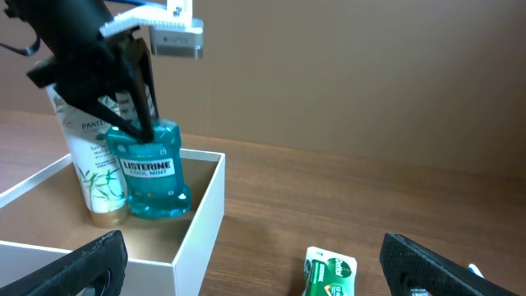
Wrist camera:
Suppose you trimmed away the right half of the picture. Would most of the white Pantene tube near (97, 168) remain?
Answer: Yes.
To find the box near (46, 227) in a copy of this photo rotated 180 degrees, should you look on the left or right?
Answer: Right.
Of the gripper's left or right sides in the wrist camera view, which one lacks the bottle near (159, 198)?
Answer: Right.
To back away from the box near (46, 227), should the gripper move toward the right or left side of the image?
Answer: Right.
